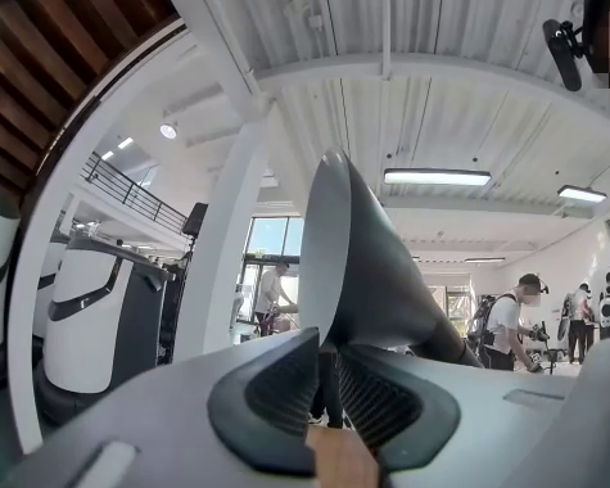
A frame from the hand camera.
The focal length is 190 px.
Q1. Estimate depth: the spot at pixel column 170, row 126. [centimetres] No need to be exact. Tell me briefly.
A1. The spot at pixel column 170, row 126 sits 457 cm from the camera.

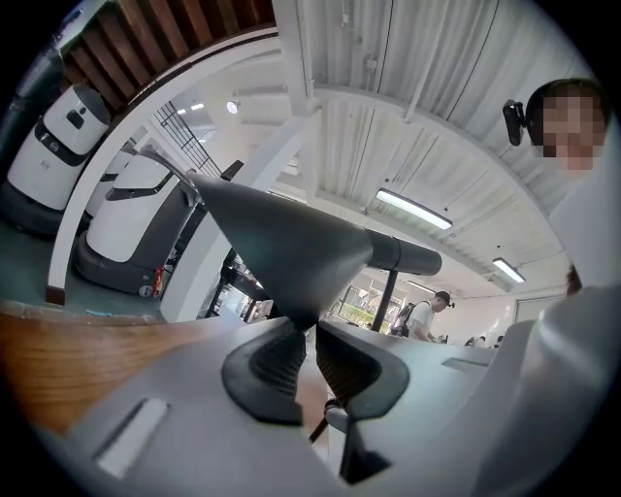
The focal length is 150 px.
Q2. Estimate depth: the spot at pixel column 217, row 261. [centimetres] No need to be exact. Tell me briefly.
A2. The spot at pixel column 217, row 261 sits 105 cm from the camera.

